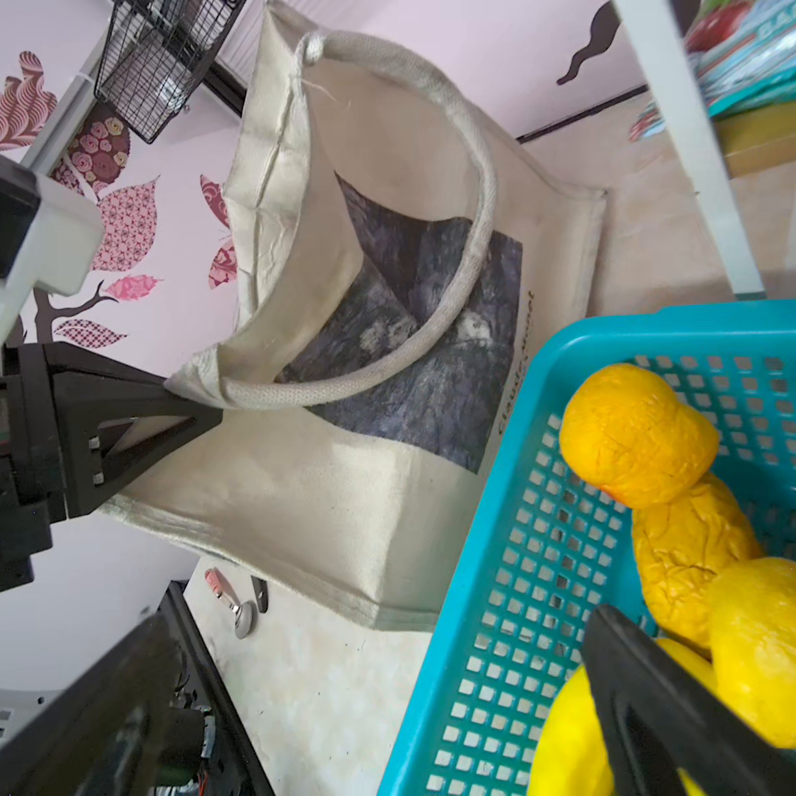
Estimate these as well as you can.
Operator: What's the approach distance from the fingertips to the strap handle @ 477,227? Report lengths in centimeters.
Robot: The strap handle @ 477,227 is 24.7 centimeters ahead.
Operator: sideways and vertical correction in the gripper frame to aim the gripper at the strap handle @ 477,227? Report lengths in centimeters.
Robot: It's 7.0 centimeters right and 3.7 centimeters up.
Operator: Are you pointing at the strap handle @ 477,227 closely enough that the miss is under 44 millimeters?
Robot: no
